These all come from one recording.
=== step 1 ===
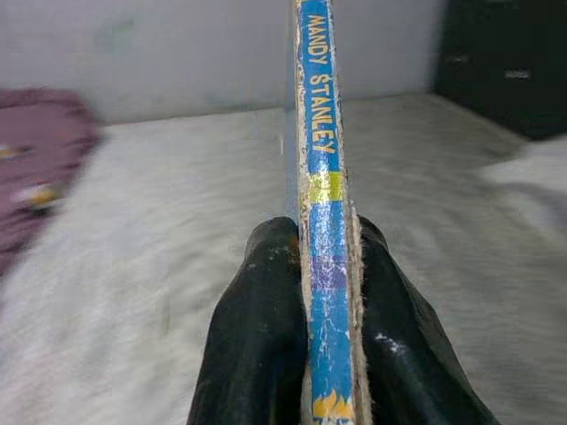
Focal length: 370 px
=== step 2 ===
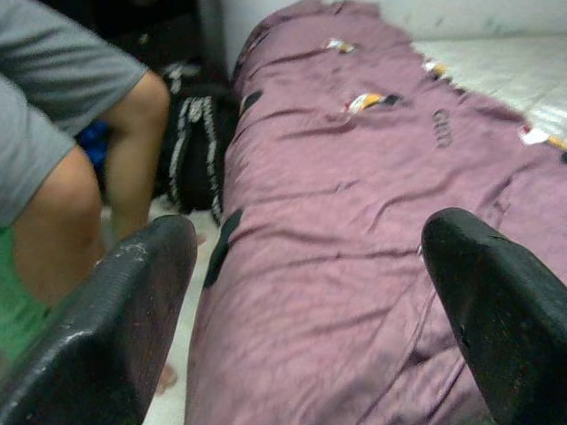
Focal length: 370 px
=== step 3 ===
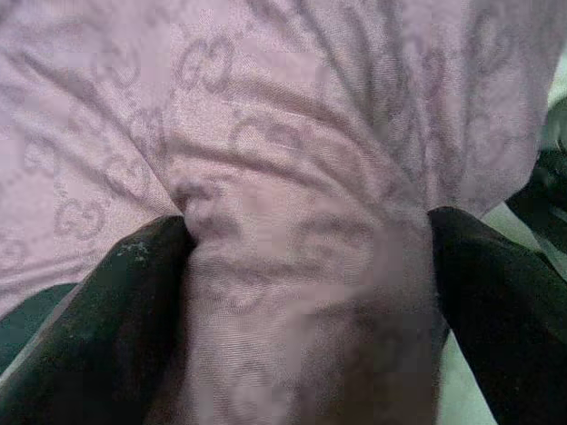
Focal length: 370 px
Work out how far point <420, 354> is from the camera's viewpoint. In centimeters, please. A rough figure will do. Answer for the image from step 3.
8 centimetres
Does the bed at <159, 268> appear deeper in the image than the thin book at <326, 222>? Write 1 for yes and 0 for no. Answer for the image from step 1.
1
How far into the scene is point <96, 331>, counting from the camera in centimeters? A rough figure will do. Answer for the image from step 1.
55 centimetres
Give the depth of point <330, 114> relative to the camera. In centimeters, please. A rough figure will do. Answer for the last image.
8 centimetres
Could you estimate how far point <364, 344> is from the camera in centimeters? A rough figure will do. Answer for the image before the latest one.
26 centimetres
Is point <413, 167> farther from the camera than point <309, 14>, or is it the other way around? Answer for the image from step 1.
Point <413, 167>
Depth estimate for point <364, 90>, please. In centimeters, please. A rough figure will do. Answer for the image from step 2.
79 centimetres
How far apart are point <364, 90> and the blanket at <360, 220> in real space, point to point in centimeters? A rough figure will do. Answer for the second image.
48 centimetres
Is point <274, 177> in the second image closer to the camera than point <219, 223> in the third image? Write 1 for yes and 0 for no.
0
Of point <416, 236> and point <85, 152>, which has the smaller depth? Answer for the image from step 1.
Point <416, 236>
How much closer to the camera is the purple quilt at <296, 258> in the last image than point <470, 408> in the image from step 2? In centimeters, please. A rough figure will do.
15 centimetres
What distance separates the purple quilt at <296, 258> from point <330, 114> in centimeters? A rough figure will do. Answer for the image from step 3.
3 centimetres
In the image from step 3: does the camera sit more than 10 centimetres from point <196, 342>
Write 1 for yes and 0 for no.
0
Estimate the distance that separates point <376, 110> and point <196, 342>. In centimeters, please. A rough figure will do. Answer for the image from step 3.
7 centimetres
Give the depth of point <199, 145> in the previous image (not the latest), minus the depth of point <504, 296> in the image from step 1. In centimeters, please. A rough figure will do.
55 centimetres
